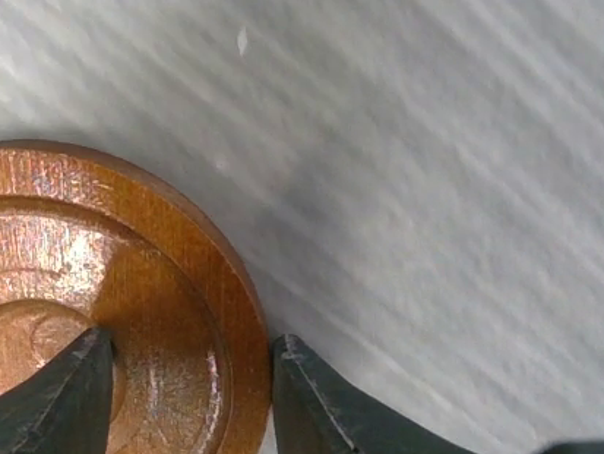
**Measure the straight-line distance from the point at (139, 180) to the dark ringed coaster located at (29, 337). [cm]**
roughly 4.6cm

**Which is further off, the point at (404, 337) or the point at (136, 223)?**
the point at (404, 337)

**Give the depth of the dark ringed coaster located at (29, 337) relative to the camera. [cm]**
roughly 13.8cm

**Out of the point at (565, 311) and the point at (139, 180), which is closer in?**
the point at (139, 180)

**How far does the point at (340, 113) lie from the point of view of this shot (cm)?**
roughly 13.5cm

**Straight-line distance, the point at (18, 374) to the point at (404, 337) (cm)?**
roughly 9.2cm

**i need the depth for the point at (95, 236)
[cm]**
roughly 13.2cm

